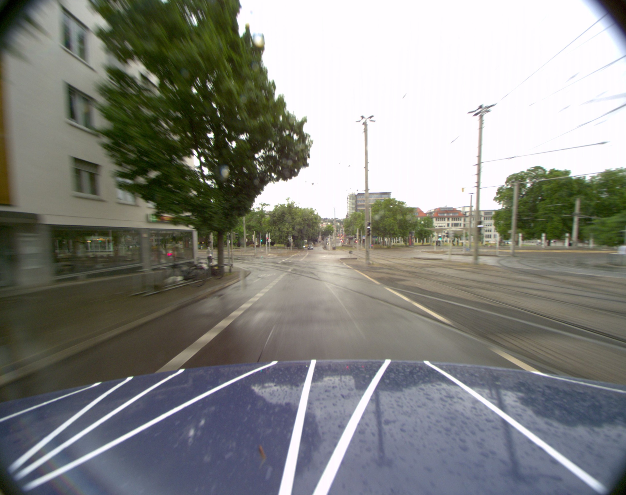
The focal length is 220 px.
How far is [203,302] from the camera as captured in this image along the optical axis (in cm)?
721

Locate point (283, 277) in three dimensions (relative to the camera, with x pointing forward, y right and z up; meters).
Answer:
(12.20, -1.70, -1.51)

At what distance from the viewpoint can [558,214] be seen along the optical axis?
190 ft

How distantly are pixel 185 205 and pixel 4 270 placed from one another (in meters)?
6.64

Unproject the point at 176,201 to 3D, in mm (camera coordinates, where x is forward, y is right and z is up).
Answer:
(8237, -5145, 1826)

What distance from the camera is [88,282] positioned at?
406 inches

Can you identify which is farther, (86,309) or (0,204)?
(0,204)

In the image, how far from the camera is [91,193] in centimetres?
1090

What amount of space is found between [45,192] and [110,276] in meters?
4.50

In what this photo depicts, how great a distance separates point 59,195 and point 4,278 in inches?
141

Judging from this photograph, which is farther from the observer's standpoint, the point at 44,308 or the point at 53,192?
the point at 53,192

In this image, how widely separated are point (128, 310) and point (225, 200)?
6.50 m

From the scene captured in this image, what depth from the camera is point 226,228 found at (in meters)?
11.4

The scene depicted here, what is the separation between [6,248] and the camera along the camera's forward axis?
7.90m

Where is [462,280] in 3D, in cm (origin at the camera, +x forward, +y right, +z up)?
(925, 625, -130)

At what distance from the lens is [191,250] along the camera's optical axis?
18.2 m

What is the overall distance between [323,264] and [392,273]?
26.5 feet

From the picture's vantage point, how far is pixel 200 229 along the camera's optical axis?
10.6m

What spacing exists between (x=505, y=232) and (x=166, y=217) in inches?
3329

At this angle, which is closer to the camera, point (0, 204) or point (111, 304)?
point (111, 304)

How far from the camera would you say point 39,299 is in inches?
282

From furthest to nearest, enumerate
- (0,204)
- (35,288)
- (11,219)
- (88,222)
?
(88,222)
(35,288)
(0,204)
(11,219)

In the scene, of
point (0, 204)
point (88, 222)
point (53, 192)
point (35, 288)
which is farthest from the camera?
point (88, 222)
